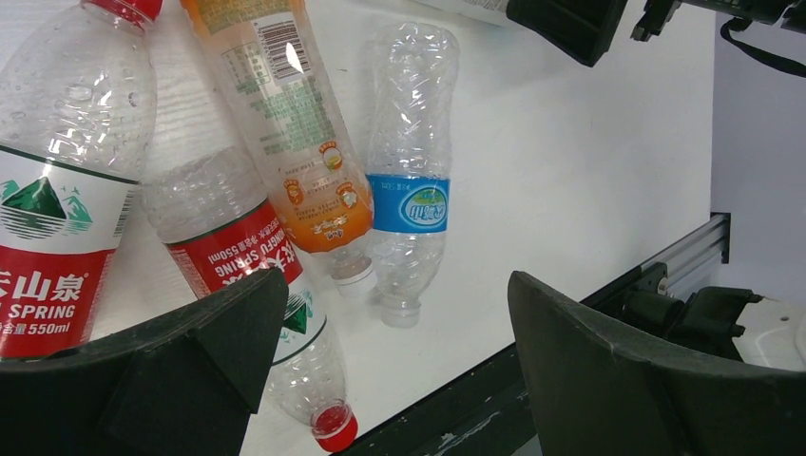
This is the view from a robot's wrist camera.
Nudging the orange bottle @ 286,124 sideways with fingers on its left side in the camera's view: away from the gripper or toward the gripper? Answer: toward the gripper
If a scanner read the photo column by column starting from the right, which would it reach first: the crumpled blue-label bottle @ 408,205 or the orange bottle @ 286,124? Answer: the crumpled blue-label bottle
